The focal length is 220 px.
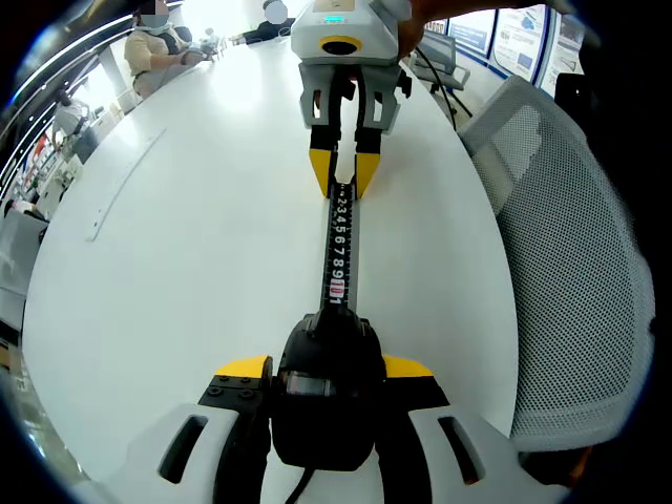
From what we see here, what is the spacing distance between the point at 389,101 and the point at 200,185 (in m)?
0.237

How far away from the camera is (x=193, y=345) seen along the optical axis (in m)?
0.153

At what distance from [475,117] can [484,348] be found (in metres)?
0.321

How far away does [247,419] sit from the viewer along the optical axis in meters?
0.056

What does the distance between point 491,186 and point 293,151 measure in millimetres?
278

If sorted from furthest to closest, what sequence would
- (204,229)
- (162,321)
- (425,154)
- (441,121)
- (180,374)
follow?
(441,121) → (425,154) → (204,229) → (162,321) → (180,374)

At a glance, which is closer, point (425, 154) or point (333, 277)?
point (333, 277)

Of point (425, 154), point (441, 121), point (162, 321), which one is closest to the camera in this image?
point (162, 321)

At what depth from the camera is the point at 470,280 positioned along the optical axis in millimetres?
177

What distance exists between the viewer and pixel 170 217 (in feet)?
0.710

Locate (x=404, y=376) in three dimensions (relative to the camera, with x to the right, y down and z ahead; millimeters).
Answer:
(33, 54, 86)

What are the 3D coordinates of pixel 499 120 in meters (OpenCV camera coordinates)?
(0.241, -0.196, 0.205)

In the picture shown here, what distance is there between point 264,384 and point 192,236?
0.188 m

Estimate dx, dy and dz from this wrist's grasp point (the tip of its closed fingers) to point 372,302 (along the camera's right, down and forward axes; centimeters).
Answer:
(2.8, -2.2, 5.6)

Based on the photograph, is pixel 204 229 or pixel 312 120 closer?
pixel 312 120

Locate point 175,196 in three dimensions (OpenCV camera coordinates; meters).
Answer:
(-0.205, -0.078, 0.233)

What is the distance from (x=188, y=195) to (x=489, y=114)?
431mm

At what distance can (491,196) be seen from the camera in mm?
246

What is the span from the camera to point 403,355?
0.498 feet

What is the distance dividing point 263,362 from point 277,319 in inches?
2.86

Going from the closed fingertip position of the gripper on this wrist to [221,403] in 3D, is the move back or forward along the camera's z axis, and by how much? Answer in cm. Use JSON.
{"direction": "back", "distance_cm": 5.3}

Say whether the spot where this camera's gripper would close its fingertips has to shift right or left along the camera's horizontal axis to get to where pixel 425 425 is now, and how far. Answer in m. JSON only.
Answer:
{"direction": "right", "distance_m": 0.027}

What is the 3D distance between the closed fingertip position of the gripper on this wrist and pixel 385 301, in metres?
0.072

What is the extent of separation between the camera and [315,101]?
0.551 ft

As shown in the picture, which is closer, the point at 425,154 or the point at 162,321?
the point at 162,321

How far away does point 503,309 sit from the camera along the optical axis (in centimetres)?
16.2

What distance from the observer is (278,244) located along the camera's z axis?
0.644ft
